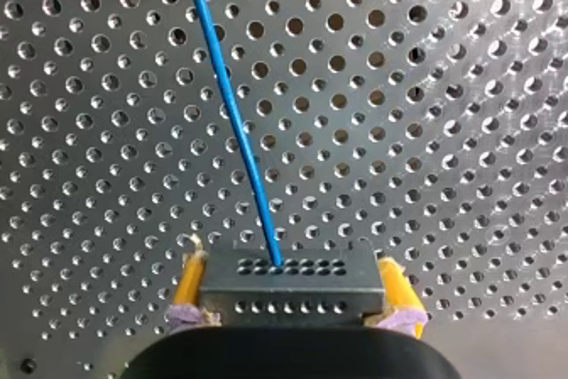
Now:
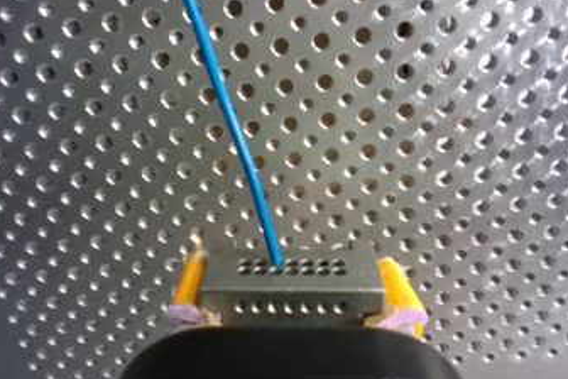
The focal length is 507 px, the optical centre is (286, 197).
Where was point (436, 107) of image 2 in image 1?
[446, 91]
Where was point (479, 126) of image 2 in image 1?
[485, 111]
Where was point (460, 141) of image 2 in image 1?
[467, 126]
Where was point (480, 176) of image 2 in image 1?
[485, 161]
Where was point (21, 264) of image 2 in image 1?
[36, 235]
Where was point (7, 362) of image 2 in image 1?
[19, 328]
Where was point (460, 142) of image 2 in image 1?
[467, 127]
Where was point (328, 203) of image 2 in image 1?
[337, 183]
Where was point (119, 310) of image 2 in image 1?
[130, 282]
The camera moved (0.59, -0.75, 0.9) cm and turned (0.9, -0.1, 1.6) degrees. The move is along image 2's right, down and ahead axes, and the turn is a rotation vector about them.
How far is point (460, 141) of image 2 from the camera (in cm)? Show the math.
In image 1: (467, 126)
Lens distortion: small
Corrected for the turn = (467, 126) rotated by (-0.9, 0.1, -1.6) degrees = (466, 129)
Disparity in y = 129 - 141 = -12 px
Pixels from centre = 129 - 197 = -68 px
Depth = (focal length * move down - pixels from centre * move ahead) / disparity = (507 * (-0.75) - (-68) * 0.9) / (-12) = (-380.25 - (-61.2)) / (-12) = -319.05 / (-12) = 26.6 cm
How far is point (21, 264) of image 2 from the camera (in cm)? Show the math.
In image 1: (36, 235)
Lens distortion: small
Corrected for the turn = (36, 235) rotated by (-0.9, 0.1, -1.6) degrees = (38, 250)
Disparity in x = 38 - 21 = 17 px
Pixels from centre = 38 - 286 = -248 px
Depth = (focal length * move right - pixels from centre * move ahead) / disparity = (507 * 0.59 - (-248) * 0.9) / 17 = (299.13 - (-223.2)) / 17 = 522.33 / 17 = 30.7 cm
